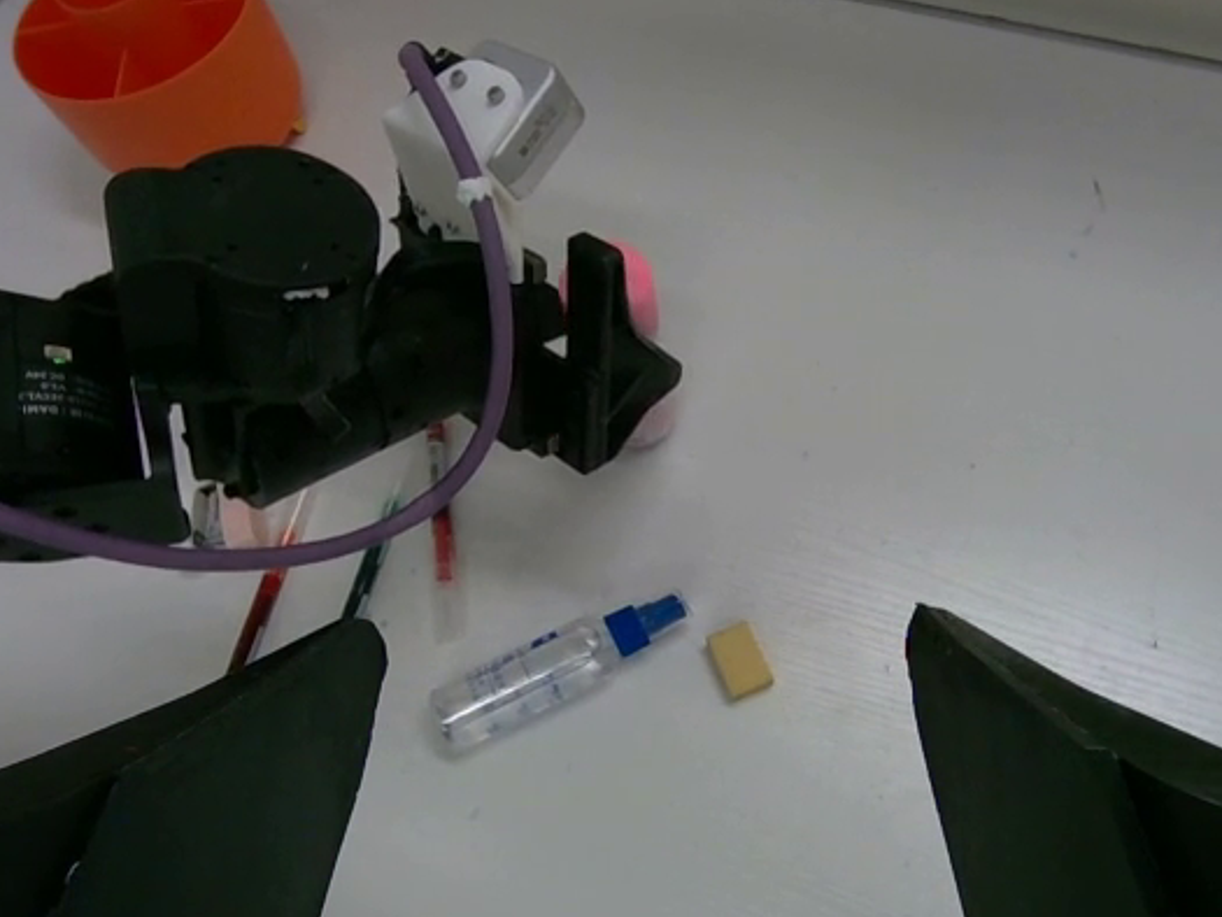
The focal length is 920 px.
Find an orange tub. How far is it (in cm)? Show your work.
Location: (159, 43)
Edge pixels: (18, 68), (287, 43)
Size in the image = sqrt((287 - 18)^2 + (68 - 43)^2) = 270 px
Physical size: about 15.3 cm
Distance from the camera = focal length * physical size / size in the image = 920 * 15.3 / 270 = 52.1 cm
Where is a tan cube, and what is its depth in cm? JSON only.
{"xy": [736, 659], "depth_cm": 44.0}
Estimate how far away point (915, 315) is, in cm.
52.4
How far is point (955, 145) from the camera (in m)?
0.57
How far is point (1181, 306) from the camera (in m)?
0.51
